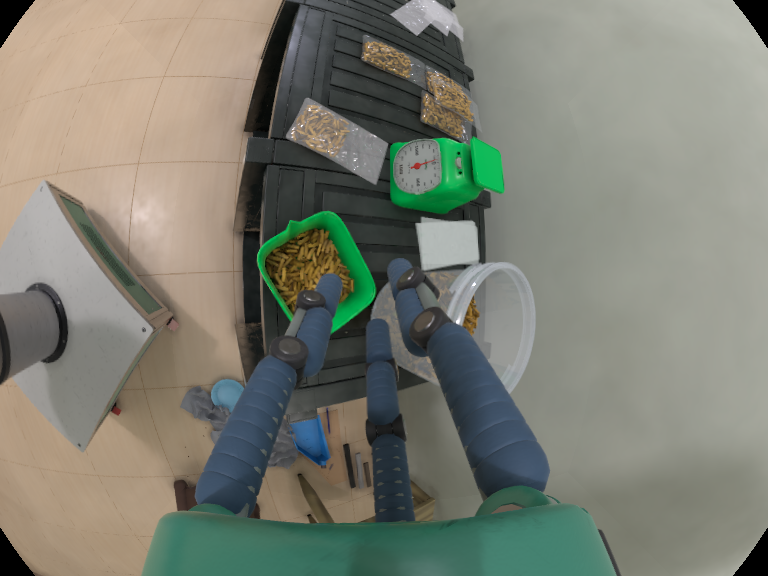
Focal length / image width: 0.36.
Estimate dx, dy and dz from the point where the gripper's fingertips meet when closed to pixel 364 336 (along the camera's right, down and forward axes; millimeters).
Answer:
(-21, 66, 255)

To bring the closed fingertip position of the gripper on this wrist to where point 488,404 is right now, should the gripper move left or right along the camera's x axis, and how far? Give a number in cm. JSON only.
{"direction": "right", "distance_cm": 3.2}

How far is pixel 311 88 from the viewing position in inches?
13.75

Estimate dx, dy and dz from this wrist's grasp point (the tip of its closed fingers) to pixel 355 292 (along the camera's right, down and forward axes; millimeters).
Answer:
(-32, -3, 225)

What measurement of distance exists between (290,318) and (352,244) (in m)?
0.124

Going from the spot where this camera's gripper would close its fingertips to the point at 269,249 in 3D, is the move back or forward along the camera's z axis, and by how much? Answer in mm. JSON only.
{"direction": "forward", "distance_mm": 146}

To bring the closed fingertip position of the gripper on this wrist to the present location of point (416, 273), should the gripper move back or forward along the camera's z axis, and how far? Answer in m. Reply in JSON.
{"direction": "back", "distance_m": 0.040}

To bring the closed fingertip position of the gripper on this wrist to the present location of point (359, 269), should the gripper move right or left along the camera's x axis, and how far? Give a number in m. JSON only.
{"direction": "left", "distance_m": 0.024}

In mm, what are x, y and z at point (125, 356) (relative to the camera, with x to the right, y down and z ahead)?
(-601, 159, 416)

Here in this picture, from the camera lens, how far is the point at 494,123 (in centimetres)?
65.6

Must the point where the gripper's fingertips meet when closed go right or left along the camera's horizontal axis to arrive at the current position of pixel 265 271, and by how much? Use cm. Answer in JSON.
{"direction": "left", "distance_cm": 13.3}

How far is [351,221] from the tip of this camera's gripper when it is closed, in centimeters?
26.7

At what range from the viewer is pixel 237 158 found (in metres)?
0.812

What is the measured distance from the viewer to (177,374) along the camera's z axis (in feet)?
2.384

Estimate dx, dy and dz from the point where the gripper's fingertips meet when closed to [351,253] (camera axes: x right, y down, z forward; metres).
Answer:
(-0.034, -0.056, 0.194)

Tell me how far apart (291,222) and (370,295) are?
0.470 ft

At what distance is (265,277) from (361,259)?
0.127 meters

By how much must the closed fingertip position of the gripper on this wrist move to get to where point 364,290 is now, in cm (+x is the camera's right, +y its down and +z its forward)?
(-1.8, -0.6, 21.3)

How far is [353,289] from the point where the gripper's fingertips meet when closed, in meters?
0.228

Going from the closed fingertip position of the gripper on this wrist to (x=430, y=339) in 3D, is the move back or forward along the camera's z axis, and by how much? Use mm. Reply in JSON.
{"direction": "back", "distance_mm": 80}
